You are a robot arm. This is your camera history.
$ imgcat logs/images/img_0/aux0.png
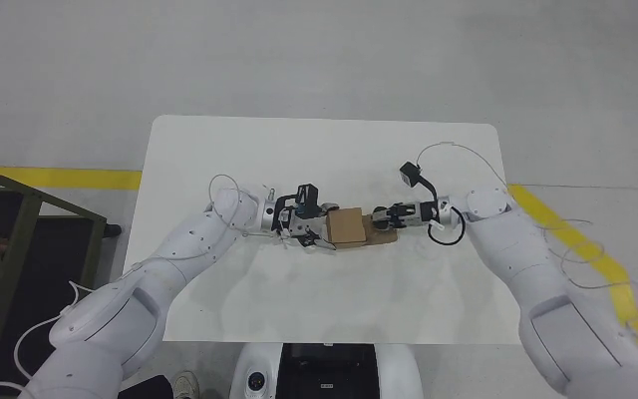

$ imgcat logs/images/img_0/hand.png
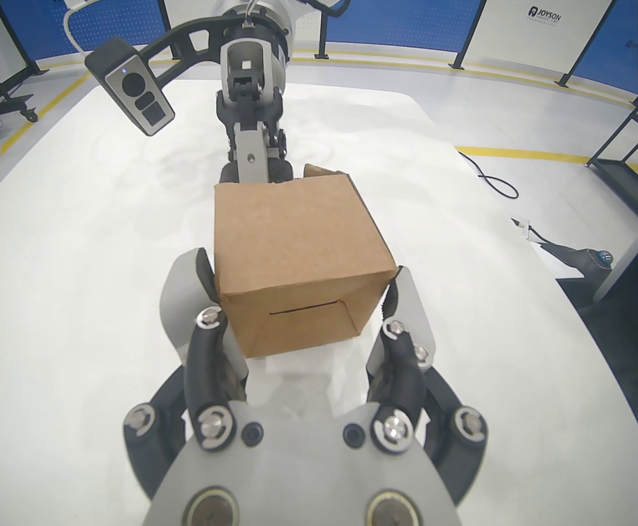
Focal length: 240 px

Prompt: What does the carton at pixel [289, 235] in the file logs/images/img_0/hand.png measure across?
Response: 7.9 centimetres

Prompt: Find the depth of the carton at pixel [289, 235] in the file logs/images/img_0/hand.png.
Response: 11.4 centimetres

